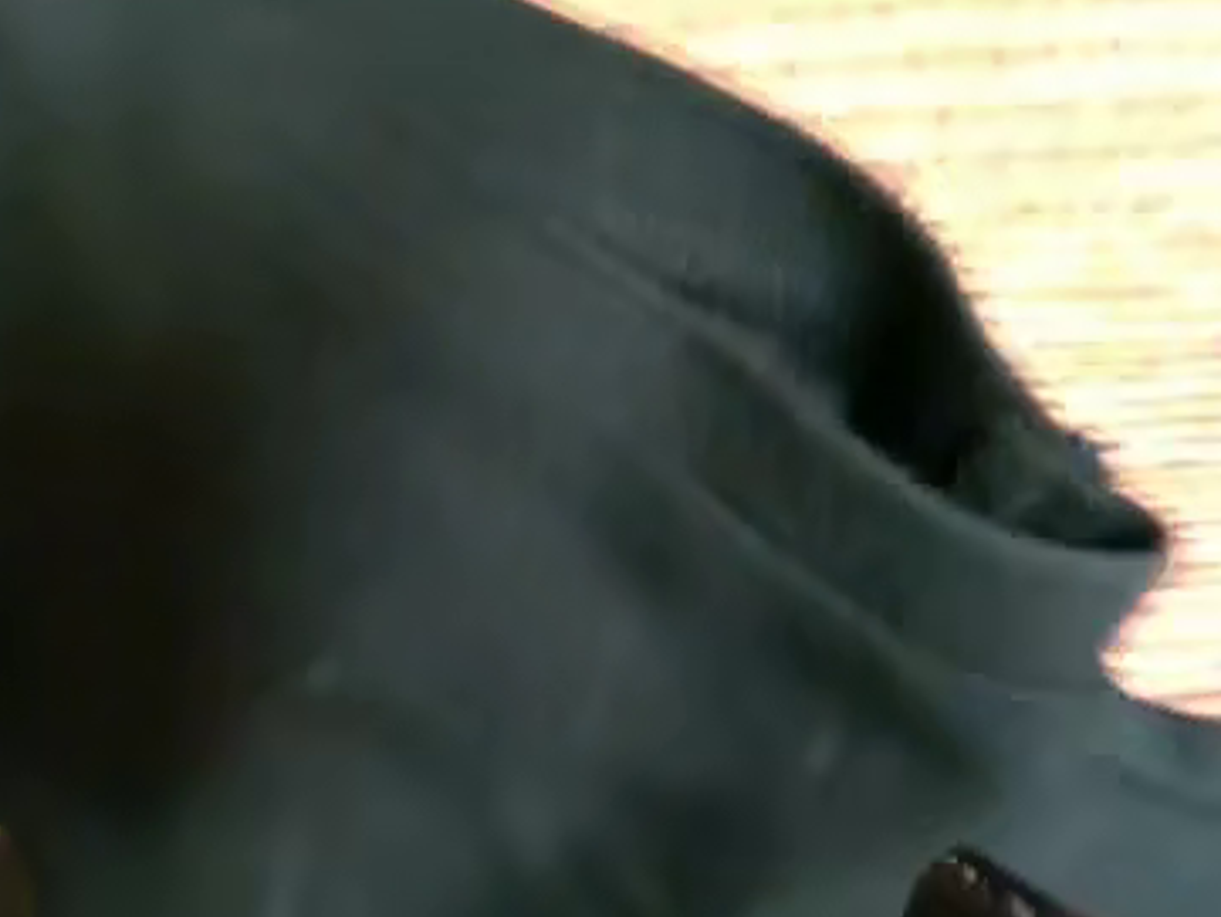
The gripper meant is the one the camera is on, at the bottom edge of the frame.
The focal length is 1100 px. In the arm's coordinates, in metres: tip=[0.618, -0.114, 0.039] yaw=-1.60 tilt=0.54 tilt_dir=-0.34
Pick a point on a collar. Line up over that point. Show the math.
Collar: at (914, 468)
Where the gripper would land: (411, 800)
Error right in the picture ≈ 0.063 m
Error up in the picture ≈ 0.041 m
Picture right, in the arm's axes = (cos(yaw), sin(yaw)) = (cos(-1.60), sin(-1.60)) = (-0.029, -1.000)
Picture up, in the arm's axes = (-sin(yaw), cos(yaw)) = (1.000, -0.029)
Move = error right · picture right + error up · picture up = 0.063 · (-0.029, -1.000) + 0.041 · (1.000, -0.029) = (0.039, -0.064) m
Target = tip + move = (0.618, -0.114) + (0.039, -0.064) = (0.657, -0.178) m
Length of the move = √(0.039² + (-0.064)²) = 0.075 m
Lined up before the move (within 0.02 m)? 0.075 ≥ 0.02, so no
